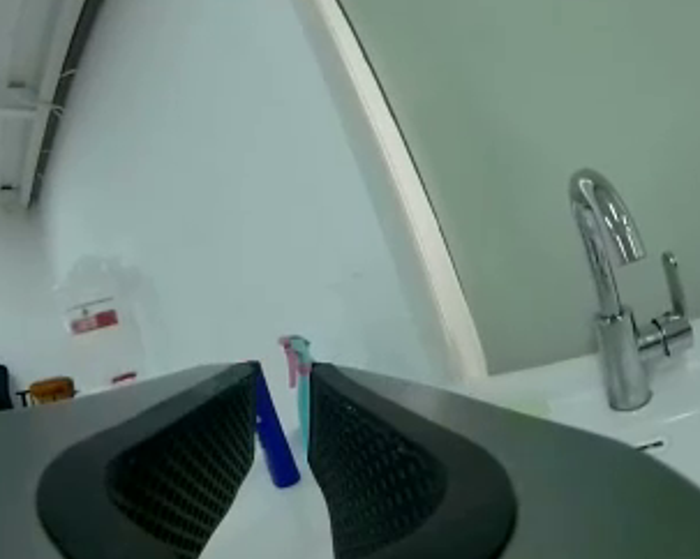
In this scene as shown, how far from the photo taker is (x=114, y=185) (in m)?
1.200

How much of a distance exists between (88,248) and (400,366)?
69.76 inches

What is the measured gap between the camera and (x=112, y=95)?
3.727 feet

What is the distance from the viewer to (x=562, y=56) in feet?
1.536

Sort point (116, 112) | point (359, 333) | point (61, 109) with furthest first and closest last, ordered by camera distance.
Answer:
1. point (61, 109)
2. point (116, 112)
3. point (359, 333)

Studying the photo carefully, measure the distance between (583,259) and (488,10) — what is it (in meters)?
0.462

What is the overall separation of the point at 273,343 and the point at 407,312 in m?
0.332

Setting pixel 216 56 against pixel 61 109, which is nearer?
pixel 216 56

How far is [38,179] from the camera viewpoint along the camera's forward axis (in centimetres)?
240.6

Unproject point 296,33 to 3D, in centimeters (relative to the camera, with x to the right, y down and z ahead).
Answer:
(-9.0, -47.0, 55.5)

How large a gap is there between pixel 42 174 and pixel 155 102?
263.2cm

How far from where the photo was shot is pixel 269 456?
0.453 metres

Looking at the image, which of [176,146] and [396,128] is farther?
[176,146]

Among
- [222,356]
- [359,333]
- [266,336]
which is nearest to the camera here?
[359,333]

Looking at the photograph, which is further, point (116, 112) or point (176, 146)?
point (116, 112)

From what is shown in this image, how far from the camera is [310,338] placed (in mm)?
684

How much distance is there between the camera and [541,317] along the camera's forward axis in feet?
1.941

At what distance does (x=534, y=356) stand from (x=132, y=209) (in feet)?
4.198

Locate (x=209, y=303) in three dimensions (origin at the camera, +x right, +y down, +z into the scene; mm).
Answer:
(-366, 73, 877)

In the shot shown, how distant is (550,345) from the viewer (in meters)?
0.589

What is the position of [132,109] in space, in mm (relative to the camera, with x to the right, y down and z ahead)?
(-795, -606, 1015)

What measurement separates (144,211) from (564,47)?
1228mm

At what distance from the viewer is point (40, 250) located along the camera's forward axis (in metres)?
2.768
